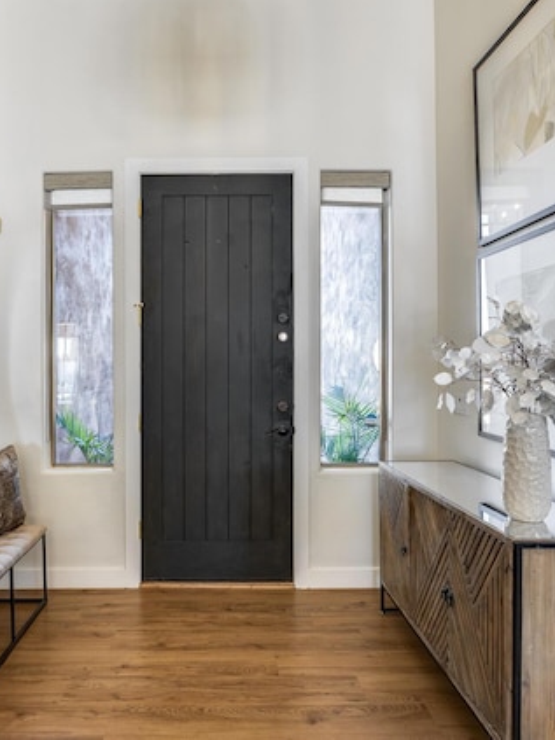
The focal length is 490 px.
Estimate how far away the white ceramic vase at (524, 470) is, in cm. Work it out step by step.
Opposite edges: (530, 414), (529, 524)
True size ≈ 33.7 cm
Apparent size = √((530 - 529)² + (524 - 414)²) = 110 px
Distance from the camera = focal length × true size / apparent size = 490 × 33.7 / 110 = 150.1 cm
